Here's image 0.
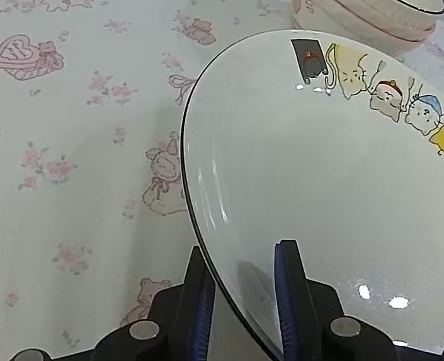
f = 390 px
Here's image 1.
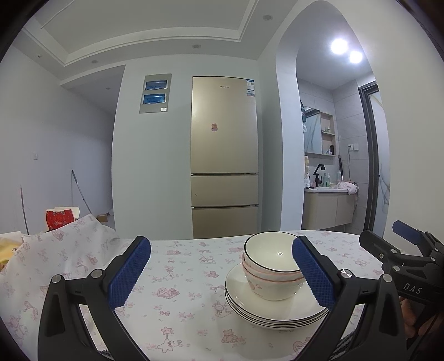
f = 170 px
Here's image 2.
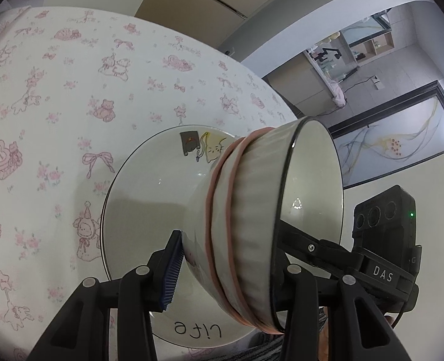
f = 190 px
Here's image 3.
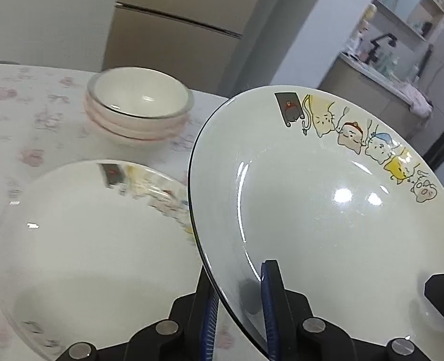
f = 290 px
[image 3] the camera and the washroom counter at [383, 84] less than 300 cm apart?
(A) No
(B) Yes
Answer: B
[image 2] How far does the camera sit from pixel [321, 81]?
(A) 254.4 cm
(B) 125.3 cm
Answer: B
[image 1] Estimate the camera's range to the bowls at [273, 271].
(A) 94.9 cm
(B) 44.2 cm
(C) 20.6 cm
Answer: C
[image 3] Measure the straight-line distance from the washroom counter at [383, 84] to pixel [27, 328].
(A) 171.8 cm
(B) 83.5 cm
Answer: A
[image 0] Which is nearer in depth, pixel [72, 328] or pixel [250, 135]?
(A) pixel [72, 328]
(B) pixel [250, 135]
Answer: A
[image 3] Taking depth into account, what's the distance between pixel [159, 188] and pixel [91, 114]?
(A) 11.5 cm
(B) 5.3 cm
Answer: A
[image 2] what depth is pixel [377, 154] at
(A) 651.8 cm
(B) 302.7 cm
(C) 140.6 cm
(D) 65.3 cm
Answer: C
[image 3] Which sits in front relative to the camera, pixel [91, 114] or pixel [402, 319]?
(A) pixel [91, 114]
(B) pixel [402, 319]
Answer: B
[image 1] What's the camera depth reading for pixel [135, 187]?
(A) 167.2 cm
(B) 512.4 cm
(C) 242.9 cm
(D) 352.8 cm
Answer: A
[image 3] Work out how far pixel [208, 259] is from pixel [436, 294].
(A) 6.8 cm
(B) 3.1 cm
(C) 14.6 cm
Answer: C
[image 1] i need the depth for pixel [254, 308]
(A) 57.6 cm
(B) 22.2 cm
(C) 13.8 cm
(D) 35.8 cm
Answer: B
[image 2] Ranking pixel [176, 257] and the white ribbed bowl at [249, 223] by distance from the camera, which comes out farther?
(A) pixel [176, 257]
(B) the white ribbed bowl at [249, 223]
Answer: A
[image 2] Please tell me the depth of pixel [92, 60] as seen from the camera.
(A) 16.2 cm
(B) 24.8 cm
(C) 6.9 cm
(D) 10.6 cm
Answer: A
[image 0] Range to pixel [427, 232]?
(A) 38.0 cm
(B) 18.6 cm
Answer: B
